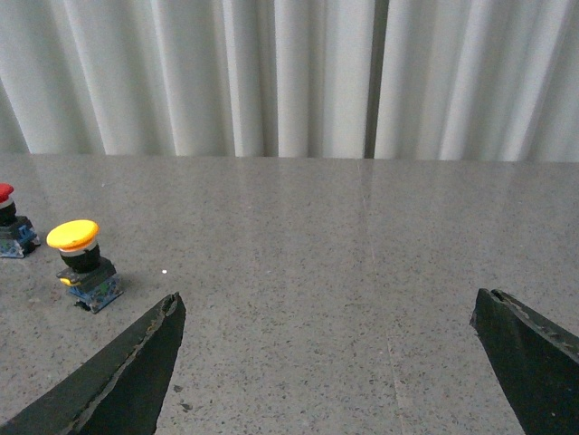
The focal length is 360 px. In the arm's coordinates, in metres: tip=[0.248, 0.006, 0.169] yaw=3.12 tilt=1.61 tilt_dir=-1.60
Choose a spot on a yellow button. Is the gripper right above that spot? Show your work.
Yellow button: at (75, 235)
Where the gripper would land: below the picture
Gap right in the picture: about -0.187 m
Gap up in the picture: about 0.178 m
Picture right, in the arm's axes = (cos(yaw), sin(yaw)) = (cos(3.12), sin(3.12)) = (-1.000, 0.022)
Picture up, in the arm's axes = (-sin(yaw), cos(yaw)) = (-0.022, -1.000)
Move = gap right * picture right + gap up * picture up = -0.187 * (-1.000, 0.022) + 0.178 * (-0.022, -1.000) = (0.183, -0.182) m
Target = tip + move = (0.248, 0.006) + (0.183, -0.182) = (0.431, -0.176) m
Distance to move = sqrt(0.183^2 + (-0.182)^2) = 0.258 m
Lined up (within 0.02 m)? 0.258 >= 0.02, so no
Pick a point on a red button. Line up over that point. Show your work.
Red button: at (6, 189)
Where the gripper would land: below the picture
Gap right in the picture: about -0.307 m
Gap up in the picture: about 0.269 m
Picture right, in the arm's axes = (cos(yaw), sin(yaw)) = (cos(3.12), sin(3.12)) = (-1.000, 0.022)
Picture up, in the arm's axes = (-sin(yaw), cos(yaw)) = (-0.022, -1.000)
Move = gap right * picture right + gap up * picture up = -0.307 * (-1.000, 0.022) + 0.269 * (-0.022, -1.000) = (0.301, -0.276) m
Target = tip + move = (0.248, 0.006) + (0.301, -0.276) = (0.549, -0.270) m
Distance to move = sqrt(0.301^2 + (-0.276)^2) = 0.408 m
Already lined up (within 0.02 m)? 0.408 >= 0.02, so no
